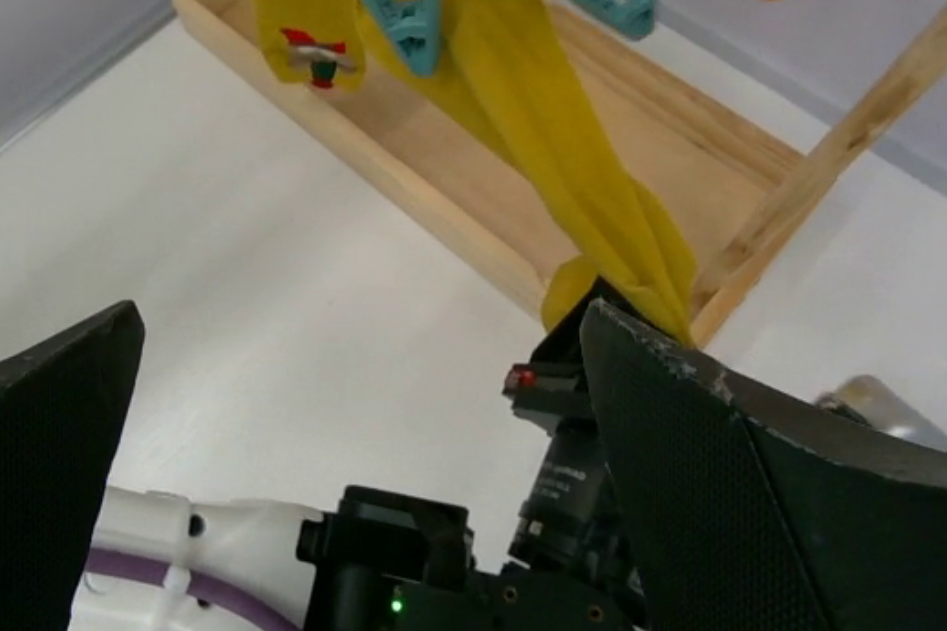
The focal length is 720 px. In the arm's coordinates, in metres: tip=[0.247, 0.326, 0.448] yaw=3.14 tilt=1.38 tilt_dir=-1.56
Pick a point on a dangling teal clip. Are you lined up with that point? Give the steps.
Dangling teal clip: pixel (406, 17)
Going straight down, the gripper lands at: (406, 528)
Offset right in the image ~ 0.011 m
Offset up in the image ~ 0.119 m
Image right, in the arm's axes = (cos(yaw), sin(yaw)) = (cos(3.14), sin(3.14)) = (-1.000, 0.002)
Image up, in the arm's axes = (-sin(yaw), cos(yaw)) = (-0.002, -1.000)
Move = offset right * image right + offset up * image up = 0.011 * (-1.000, 0.002) + 0.119 * (-0.002, -1.000) = (-0.011, -0.119) m
Goal = tip + move = (0.247, 0.326) + (-0.011, -0.119) = (0.236, 0.207) m
Distance to move = sqrt((-0.011)**2 + (-0.119)**2) = 0.120 m
Lined up (within 0.02 m)? 0.120 >= 0.02, so no
